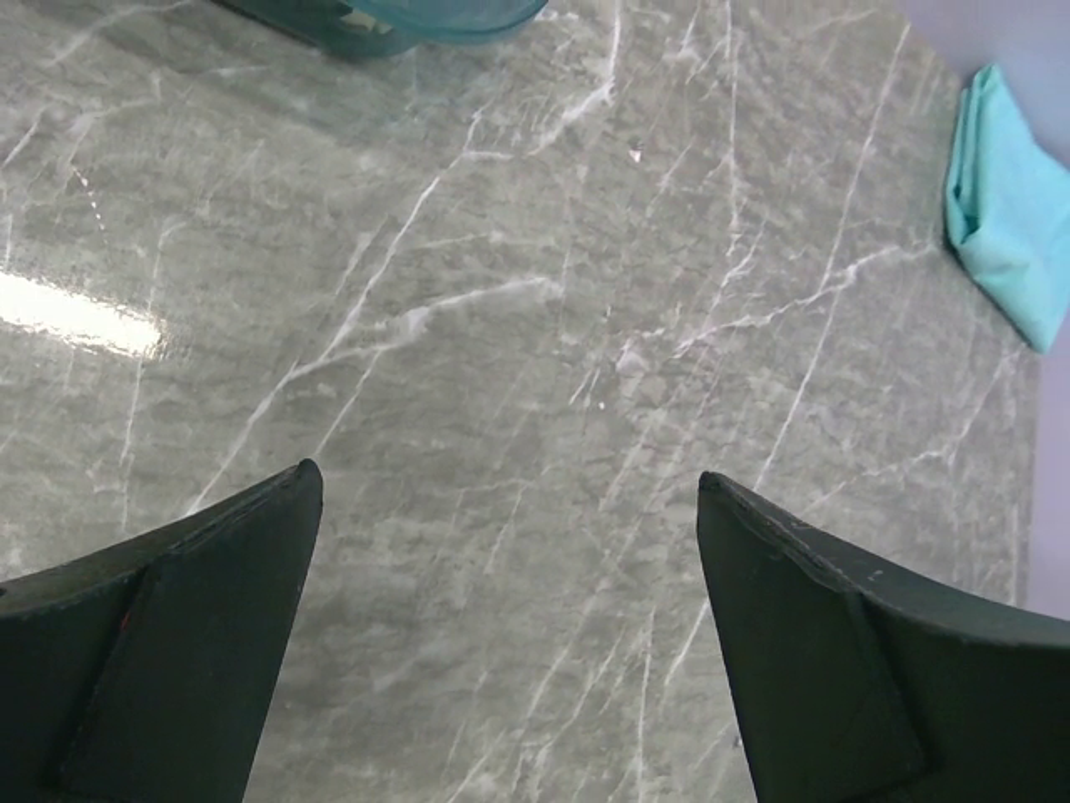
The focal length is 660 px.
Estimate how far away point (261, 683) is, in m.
0.12
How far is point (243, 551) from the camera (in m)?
0.11
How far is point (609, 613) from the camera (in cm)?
37.4
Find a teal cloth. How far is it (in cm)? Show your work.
Pixel: (1008, 191)
Edges: (1008, 87), (1008, 315)
Apparent span = 315 - 87 = 228 px
Actual span: about 22.4 cm
Depth = focal length * actual span / apparent span = 660 * 22.4 / 228 = 64.8 cm
